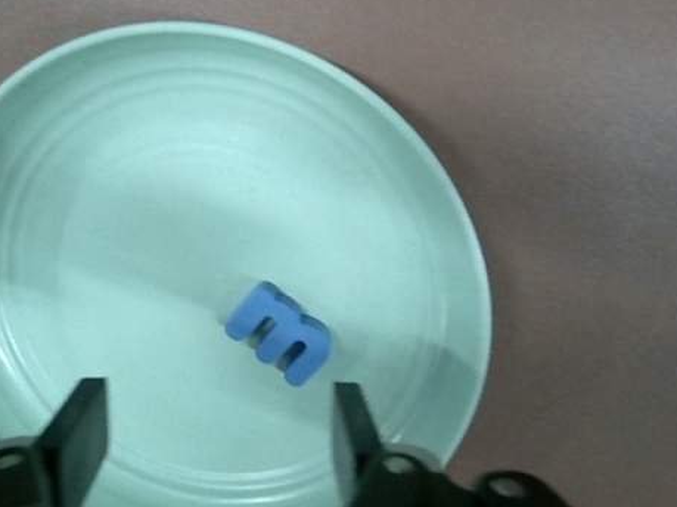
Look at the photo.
Projected onto the approach axis, the distance from the fingertips to the small blue letter comes to 4.2 cm.
Measured along the approach axis, the fingertips are short of the green plate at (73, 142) by 5.1 cm.
To grasp the small blue letter, the jaws have to slide right.
To point right at the green plate, I need to shift 5.6 cm left and 8.2 cm up.
In the eye-in-hand camera, the up/down gap between the gripper's aim and the small blue letter is 1.5 cm up.
